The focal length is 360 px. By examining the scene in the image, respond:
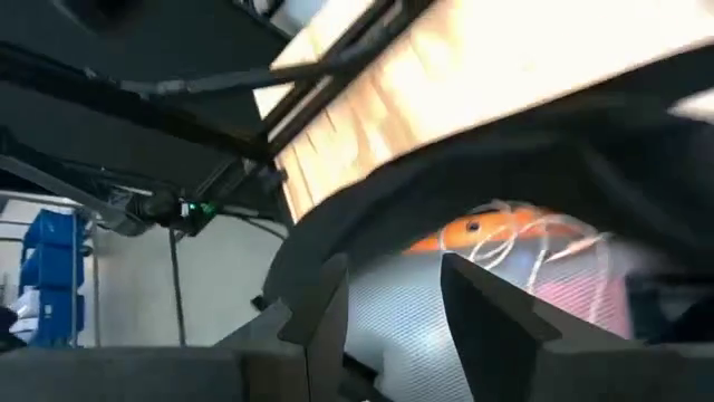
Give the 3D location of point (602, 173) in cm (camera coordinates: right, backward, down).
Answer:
(20.9, -30.6, -2.5)

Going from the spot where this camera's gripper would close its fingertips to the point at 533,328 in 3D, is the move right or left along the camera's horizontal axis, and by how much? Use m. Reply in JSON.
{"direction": "right", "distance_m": 0.020}

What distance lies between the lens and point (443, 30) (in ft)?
1.595

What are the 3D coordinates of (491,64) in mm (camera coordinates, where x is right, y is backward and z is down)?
(160, -435, -167)

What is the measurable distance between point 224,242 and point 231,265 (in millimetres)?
169

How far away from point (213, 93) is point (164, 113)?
7.3 cm

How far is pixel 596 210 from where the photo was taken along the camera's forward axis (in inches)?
12.37

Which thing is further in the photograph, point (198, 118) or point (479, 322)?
point (198, 118)

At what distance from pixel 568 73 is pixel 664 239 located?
191mm

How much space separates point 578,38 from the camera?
0.377 m

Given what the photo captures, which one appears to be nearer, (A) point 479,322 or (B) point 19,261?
(A) point 479,322

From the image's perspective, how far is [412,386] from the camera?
0.344 meters

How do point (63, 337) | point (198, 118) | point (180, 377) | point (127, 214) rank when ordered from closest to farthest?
1. point (180, 377)
2. point (198, 118)
3. point (127, 214)
4. point (63, 337)

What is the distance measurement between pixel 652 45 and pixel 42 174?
0.813 m

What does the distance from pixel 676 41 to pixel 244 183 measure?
2.106 ft

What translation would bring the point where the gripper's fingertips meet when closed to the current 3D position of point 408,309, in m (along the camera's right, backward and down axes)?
(0.040, -0.256, 0.089)

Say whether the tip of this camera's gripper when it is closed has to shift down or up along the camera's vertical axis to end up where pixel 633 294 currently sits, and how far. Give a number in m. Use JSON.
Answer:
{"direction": "down", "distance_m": 0.054}

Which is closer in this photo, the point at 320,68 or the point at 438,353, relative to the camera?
the point at 438,353

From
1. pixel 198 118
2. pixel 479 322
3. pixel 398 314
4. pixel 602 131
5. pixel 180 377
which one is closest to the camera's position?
pixel 180 377

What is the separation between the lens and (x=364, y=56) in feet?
1.813

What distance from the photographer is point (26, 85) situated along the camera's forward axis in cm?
40.3

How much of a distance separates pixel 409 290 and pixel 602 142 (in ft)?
0.716

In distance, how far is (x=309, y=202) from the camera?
59.5 centimetres

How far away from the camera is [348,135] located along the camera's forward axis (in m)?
0.565

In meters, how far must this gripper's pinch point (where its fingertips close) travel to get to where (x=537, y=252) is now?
0.268

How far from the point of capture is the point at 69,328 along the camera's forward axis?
2804 millimetres

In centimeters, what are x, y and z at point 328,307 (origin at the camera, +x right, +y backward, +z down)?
(-0.6, -7.2, 2.1)
